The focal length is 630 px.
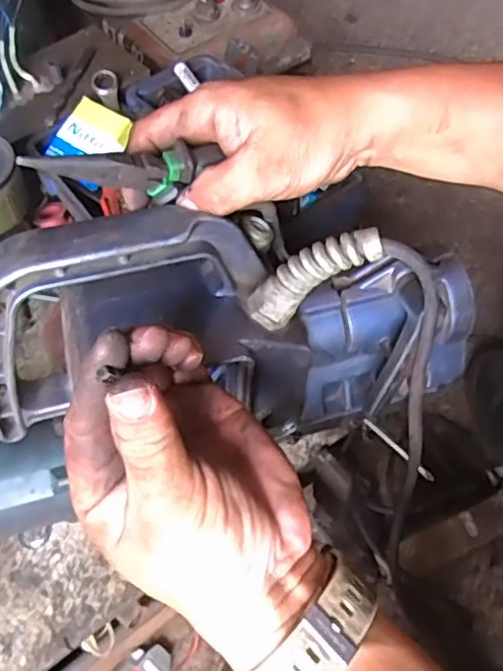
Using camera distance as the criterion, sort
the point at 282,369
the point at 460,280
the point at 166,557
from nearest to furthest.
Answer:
the point at 166,557
the point at 282,369
the point at 460,280

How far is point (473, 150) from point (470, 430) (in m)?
0.57

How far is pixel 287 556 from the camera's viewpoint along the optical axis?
28.0 cm

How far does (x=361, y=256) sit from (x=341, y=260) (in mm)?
11

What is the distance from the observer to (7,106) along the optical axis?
634 millimetres

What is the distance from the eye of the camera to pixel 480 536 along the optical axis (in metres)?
0.73

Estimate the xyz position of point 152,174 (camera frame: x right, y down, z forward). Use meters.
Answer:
(-0.052, -0.084, 0.316)

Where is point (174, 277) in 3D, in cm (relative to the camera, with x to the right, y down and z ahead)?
(-4.6, -3.5, 36.4)

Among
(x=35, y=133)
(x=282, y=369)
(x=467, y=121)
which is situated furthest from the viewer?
(x=35, y=133)

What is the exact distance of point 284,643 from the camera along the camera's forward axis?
0.27m

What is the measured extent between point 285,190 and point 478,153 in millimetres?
113

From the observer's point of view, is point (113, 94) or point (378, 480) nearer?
point (113, 94)

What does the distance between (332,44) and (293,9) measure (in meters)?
0.13

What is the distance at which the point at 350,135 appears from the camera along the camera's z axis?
12.74 inches

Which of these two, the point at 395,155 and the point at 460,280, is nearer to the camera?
the point at 395,155

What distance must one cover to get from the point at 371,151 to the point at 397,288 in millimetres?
101

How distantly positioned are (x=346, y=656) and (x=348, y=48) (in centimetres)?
122.8

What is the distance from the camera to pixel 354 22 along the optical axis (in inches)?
49.95

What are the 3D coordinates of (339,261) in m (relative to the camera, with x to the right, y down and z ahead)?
(0.047, -0.040, 0.334)

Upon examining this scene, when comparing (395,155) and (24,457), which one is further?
(24,457)

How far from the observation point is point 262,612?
269 millimetres

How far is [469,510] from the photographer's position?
733 mm

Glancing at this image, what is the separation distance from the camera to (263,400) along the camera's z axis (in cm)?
40.1
